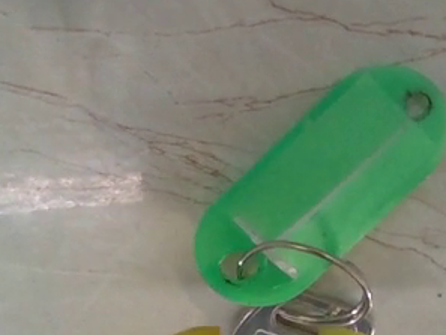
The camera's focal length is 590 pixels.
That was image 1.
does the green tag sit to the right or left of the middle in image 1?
right
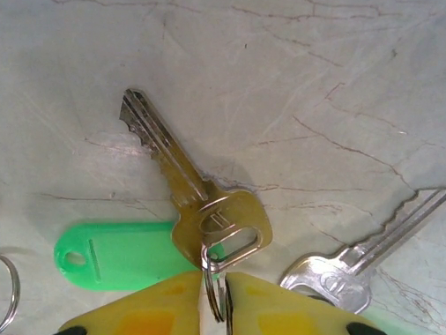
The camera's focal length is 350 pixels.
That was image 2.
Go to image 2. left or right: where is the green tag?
left
